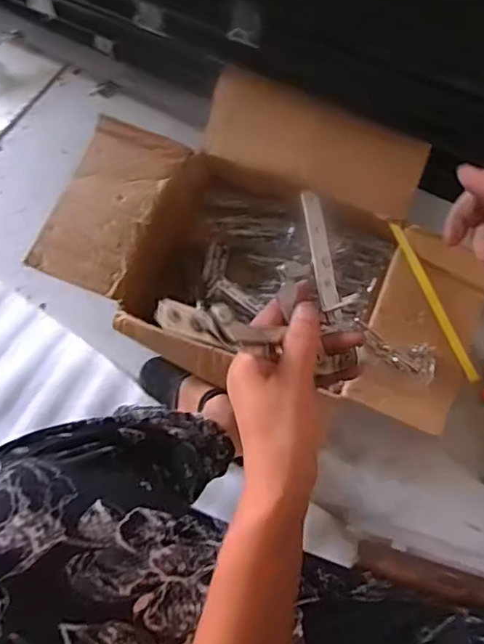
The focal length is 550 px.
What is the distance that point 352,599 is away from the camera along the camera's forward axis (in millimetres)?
474

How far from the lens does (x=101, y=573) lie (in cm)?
40.8

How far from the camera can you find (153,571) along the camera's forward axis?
0.420m

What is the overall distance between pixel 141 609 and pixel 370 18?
1.999 feet

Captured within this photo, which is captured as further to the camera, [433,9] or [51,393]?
[51,393]

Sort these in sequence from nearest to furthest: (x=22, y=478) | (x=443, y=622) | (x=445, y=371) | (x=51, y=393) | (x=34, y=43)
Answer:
1. (x=22, y=478)
2. (x=443, y=622)
3. (x=445, y=371)
4. (x=51, y=393)
5. (x=34, y=43)

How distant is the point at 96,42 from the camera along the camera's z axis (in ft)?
3.330

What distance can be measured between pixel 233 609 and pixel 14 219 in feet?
2.903

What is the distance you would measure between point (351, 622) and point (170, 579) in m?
0.154

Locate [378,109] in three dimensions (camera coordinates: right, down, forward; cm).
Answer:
(18.8, -29.3, 71.4)

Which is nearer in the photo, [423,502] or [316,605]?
[316,605]

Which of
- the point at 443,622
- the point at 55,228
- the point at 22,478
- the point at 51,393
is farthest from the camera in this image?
the point at 51,393

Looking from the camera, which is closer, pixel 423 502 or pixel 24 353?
pixel 423 502

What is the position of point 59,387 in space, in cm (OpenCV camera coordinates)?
(-28.6, 9.9, 92.4)

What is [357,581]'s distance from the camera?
0.514 meters

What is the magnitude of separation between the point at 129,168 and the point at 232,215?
18.2cm

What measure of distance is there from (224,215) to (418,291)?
0.354 metres

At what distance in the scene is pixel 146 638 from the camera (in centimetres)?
40.5

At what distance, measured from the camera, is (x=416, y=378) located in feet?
2.389

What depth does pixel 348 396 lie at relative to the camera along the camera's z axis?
2.420ft

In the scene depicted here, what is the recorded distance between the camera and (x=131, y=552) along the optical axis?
421 mm

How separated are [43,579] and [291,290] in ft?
0.841

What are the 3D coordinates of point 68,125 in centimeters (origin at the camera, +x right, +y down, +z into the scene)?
(-33.6, -38.6, 107.3)
